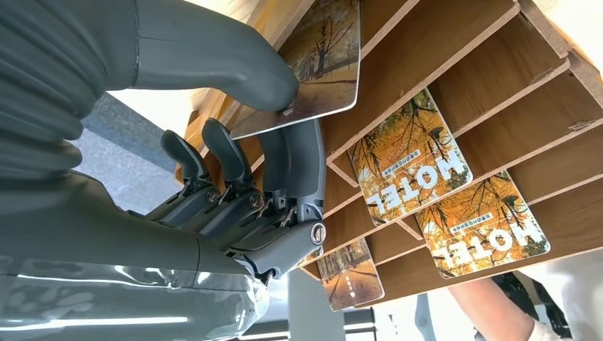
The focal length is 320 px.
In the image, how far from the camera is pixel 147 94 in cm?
26.1

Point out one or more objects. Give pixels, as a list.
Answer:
- rack (455, 57)

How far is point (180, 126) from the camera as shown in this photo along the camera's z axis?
0.299 metres
